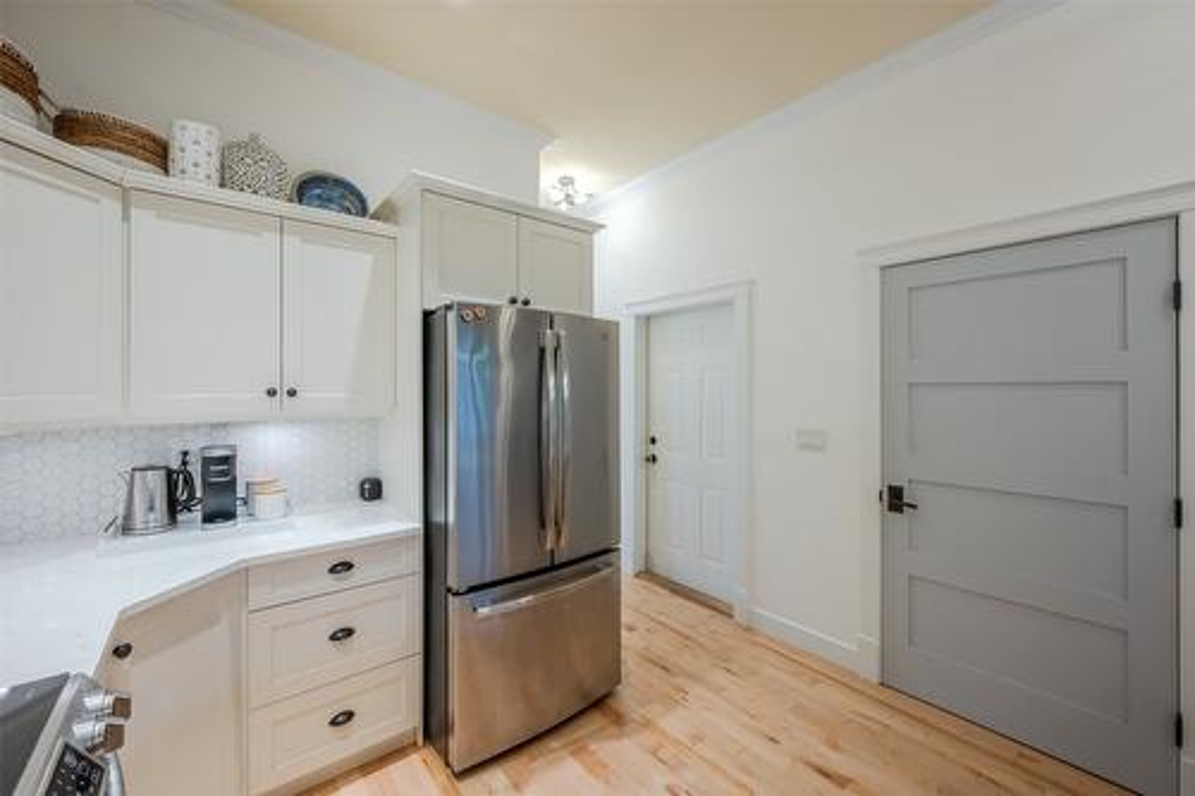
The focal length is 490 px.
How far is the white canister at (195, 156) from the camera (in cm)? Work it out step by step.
Endpoints: (195, 121), (195, 182)
True span ~ 23.0 cm
Span in the image = 182 - 121 = 61 px
Depth = focal length * true span / span in the image = 490 * 23.0 / 61 = 184.8 cm
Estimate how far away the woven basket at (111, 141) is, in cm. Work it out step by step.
Endpoints: (53, 117), (168, 155)
True span ~ 41.3 cm
Span in the image = sqrt((168 - 53)**2 + (155 - 117)**2) = 121 px
Depth = focal length * true span / span in the image = 490 * 41.3 / 121 = 167.2 cm
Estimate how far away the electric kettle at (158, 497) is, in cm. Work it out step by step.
Endpoints: (188, 450), (120, 533)
True span ~ 40.0 cm
Span in the image = sqrt((188 - 120)**2 + (533 - 450)**2) = 107 px
Depth = focal length * true span / span in the image = 490 * 40.0 / 107 = 183.2 cm
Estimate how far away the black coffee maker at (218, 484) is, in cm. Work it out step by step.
Endpoints: (218, 445), (218, 523)
True span ~ 31.3 cm
Span in the image = 523 - 445 = 78 px
Depth = focal length * true span / span in the image = 490 * 31.3 / 78 = 196.6 cm
